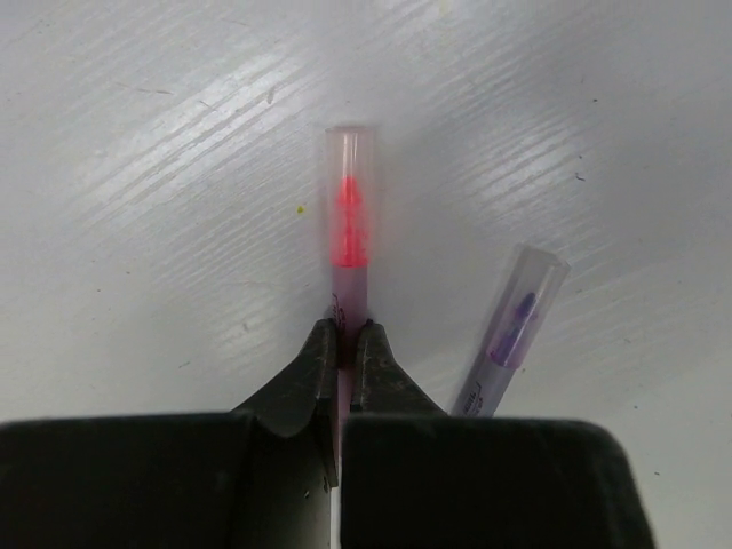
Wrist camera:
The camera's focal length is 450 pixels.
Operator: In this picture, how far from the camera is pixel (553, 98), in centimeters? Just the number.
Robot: 12.2
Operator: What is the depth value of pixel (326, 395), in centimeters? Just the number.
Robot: 8.6
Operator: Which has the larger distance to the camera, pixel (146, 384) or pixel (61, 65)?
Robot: pixel (146, 384)
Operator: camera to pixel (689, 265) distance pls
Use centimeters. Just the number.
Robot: 14.4
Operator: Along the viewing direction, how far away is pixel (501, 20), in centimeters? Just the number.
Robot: 11.4
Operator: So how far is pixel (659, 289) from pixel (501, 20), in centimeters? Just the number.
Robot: 10.0
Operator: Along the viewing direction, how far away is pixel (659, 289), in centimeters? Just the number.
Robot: 14.7
